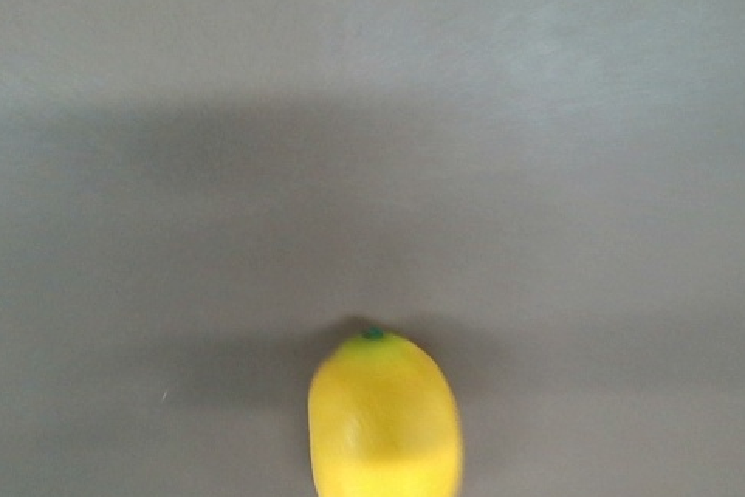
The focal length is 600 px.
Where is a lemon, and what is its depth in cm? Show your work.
Location: (381, 403)
Edges: (309, 442), (459, 427)
Size in pixels = √((459 - 309)² + (442 - 427)²) = 151 px
Actual size ≈ 5.8 cm
Distance = focal length × actual size / size in pixels = 600 × 5.8 / 151 = 23.0 cm
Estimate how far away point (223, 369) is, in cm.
27.0
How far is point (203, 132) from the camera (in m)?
0.235
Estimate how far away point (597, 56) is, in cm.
22.4
